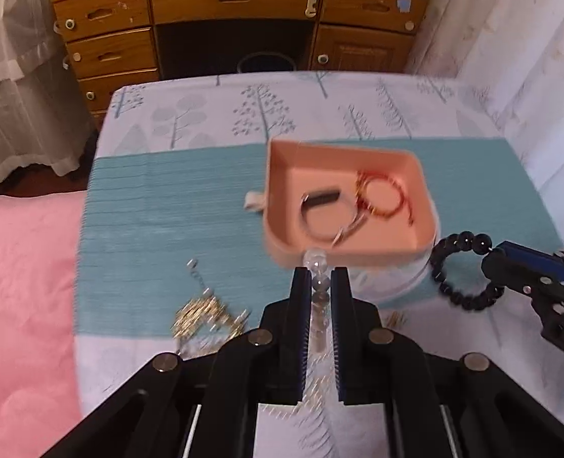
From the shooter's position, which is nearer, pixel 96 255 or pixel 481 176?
pixel 96 255

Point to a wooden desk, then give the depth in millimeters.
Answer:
(239, 10), 723 millimeters

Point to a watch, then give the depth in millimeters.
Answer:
(325, 207), 355 millimeters

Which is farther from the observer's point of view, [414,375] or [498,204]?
[498,204]

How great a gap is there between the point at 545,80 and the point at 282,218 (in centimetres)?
59.6

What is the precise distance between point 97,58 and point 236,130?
0.786 meters

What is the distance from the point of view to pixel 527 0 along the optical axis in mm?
369

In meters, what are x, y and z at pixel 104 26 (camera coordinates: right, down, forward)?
(-0.573, -0.581, 0.683)

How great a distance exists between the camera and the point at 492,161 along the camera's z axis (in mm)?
414

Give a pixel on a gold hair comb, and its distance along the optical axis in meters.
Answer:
(201,314), 0.294 meters

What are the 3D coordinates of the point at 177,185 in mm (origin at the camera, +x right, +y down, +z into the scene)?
(-127, -49, 359)

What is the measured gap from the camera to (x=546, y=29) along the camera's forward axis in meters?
0.353

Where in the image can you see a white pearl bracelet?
(316,273)

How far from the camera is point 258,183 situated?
368mm

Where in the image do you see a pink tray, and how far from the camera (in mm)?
[280, 207], 346 mm

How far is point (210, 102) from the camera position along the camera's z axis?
42.7 centimetres

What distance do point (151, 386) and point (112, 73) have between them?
3.621ft

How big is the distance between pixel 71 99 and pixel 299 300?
1.277 metres

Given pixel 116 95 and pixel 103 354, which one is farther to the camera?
pixel 116 95

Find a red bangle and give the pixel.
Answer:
[384, 197]

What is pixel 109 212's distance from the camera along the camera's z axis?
33.7 centimetres

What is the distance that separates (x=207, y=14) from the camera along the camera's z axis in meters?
0.722

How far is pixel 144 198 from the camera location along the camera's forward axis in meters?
0.349
